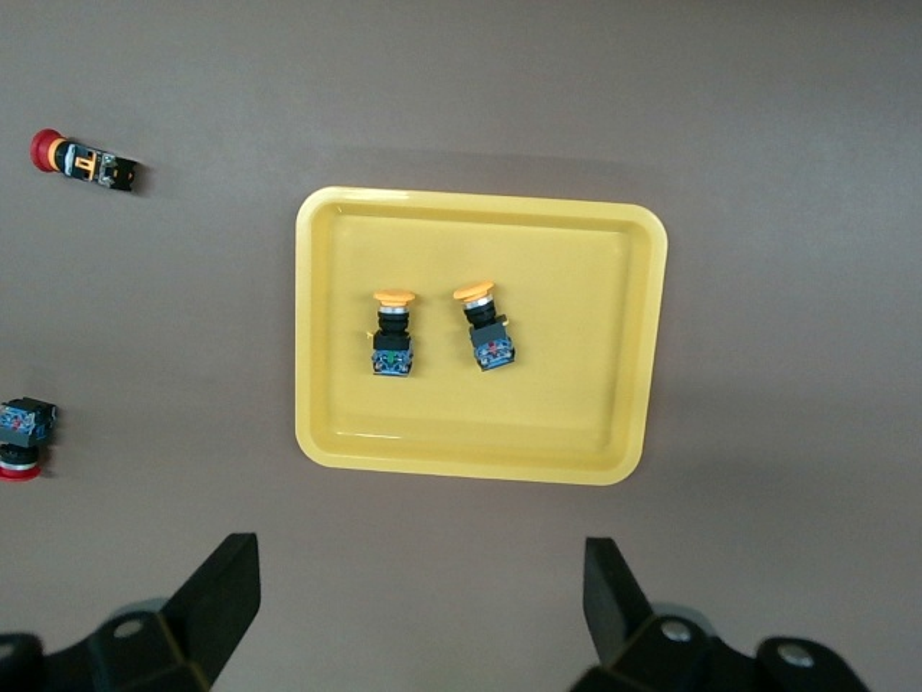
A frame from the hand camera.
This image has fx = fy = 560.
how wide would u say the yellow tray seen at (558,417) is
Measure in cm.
Best guess: 33.2 cm.
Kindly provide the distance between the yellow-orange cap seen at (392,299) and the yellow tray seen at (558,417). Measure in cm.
Around 20.0 cm, point to point.
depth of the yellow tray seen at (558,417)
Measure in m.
Close to 0.554 m.
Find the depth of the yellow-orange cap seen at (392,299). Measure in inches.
Depth: 20.0 in.
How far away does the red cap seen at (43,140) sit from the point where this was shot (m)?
That's 0.493 m.
